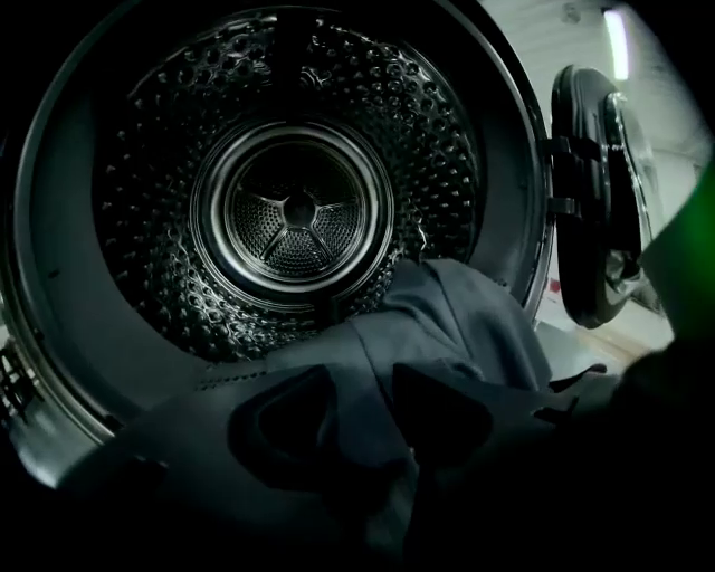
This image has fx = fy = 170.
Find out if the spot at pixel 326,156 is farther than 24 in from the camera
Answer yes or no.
No.

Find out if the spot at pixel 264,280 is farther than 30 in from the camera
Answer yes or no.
No.

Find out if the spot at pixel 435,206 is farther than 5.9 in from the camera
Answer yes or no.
Yes.

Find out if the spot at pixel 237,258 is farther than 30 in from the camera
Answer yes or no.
No.

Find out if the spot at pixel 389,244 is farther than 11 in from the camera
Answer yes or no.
Yes.

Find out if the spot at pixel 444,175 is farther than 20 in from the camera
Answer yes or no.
No.

